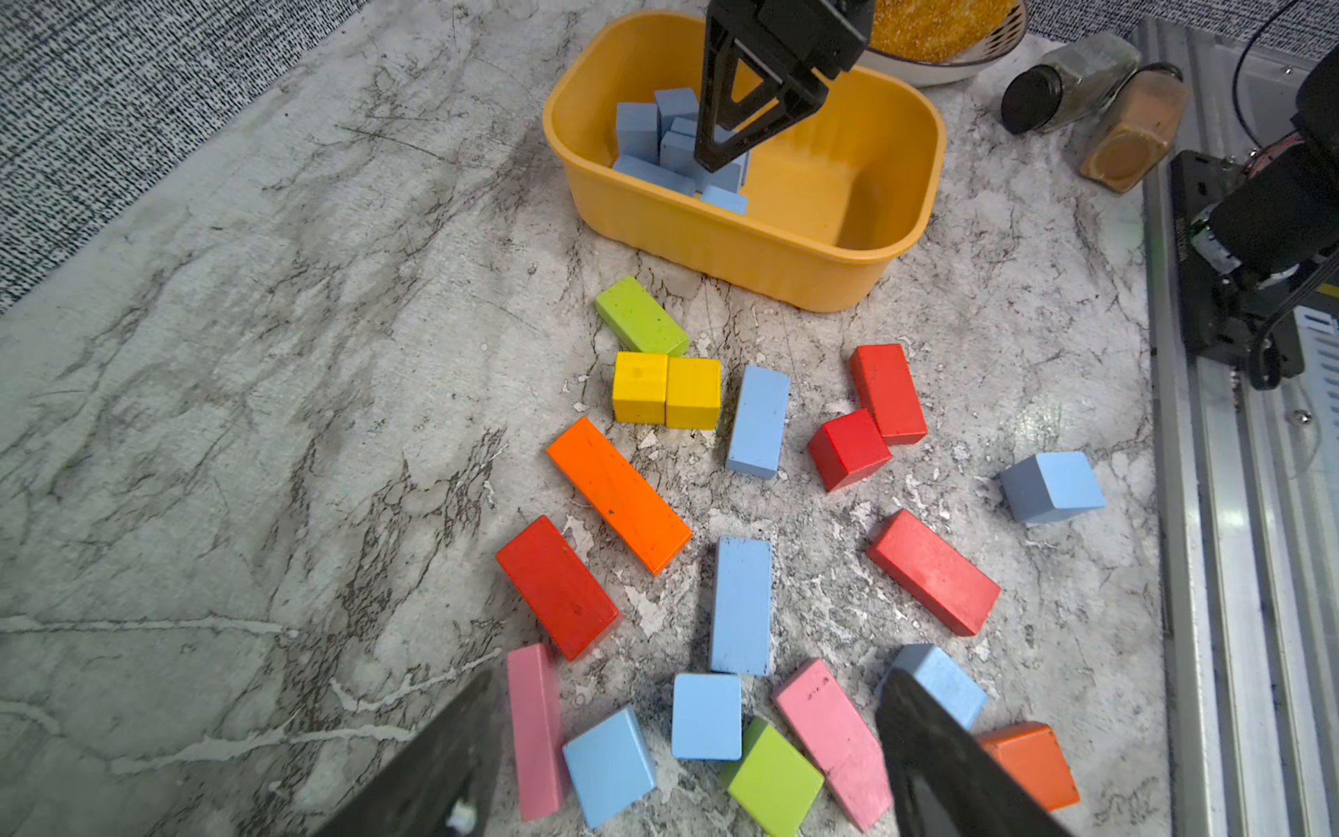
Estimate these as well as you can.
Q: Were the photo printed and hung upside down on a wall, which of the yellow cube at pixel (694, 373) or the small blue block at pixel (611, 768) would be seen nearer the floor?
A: the yellow cube
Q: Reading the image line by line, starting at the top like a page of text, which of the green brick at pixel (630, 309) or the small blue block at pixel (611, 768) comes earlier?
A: the green brick
